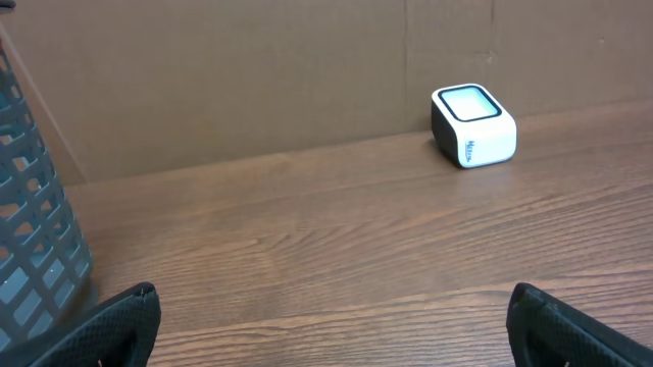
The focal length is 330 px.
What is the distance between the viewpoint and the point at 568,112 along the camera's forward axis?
1.980ft

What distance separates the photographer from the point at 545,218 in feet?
1.191

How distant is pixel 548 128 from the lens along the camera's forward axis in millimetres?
557

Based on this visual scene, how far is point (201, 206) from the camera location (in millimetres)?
488

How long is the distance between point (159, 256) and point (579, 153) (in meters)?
0.586

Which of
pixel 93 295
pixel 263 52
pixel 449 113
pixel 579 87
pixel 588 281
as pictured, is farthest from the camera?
pixel 579 87

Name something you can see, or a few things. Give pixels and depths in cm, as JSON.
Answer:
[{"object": "scanner", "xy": [472, 124], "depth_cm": 45.9}]

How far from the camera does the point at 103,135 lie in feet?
2.017

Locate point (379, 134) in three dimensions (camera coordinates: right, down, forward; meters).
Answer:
(0.098, -0.096, 0.630)

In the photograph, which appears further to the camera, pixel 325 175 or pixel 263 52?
pixel 263 52

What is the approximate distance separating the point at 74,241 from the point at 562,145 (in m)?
0.640

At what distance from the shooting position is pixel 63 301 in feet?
0.943

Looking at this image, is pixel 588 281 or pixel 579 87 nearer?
pixel 588 281

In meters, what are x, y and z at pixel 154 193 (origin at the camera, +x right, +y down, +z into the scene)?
(-0.286, 0.014, 0.546)

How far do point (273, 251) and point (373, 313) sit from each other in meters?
0.141

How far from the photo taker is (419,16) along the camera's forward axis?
53.3cm

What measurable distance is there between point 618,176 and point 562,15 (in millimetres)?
298

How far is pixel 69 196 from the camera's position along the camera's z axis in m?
0.579
